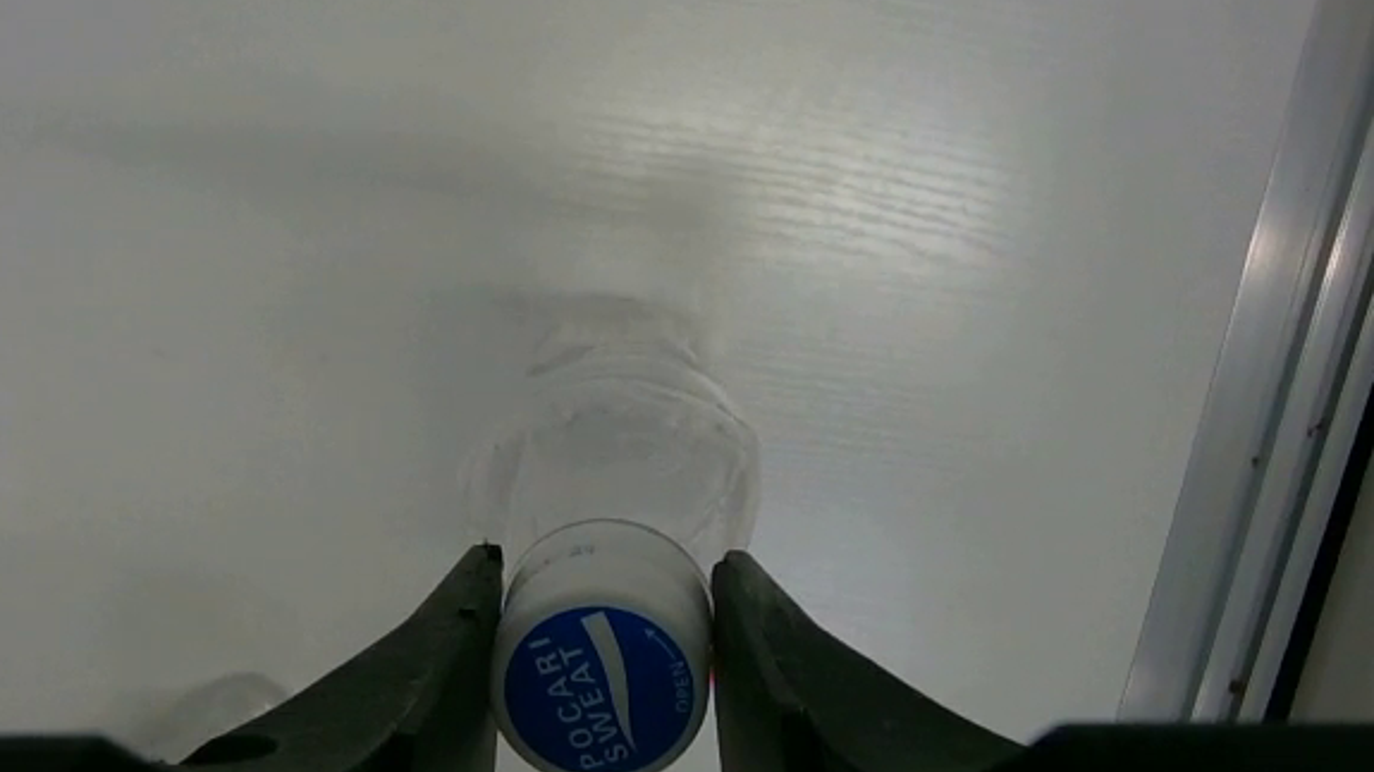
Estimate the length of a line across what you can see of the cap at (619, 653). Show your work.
Real span ~ 2.7 cm
Edges: (496, 648), (708, 657)
Span in the image = sqrt((708 - 496)**2 + (657 - 648)**2) = 212 px
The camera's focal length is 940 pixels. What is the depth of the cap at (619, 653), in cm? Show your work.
Distance = focal length * real span / span in the image = 940 * 2.7 / 212 = 12.0 cm
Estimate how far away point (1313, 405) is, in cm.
33.4
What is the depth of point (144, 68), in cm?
32.0
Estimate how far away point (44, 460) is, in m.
0.36
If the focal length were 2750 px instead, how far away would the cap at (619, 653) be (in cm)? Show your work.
Distance = focal length * real span / span in the image = 2750 * 2.7 / 212 = 35.0 cm
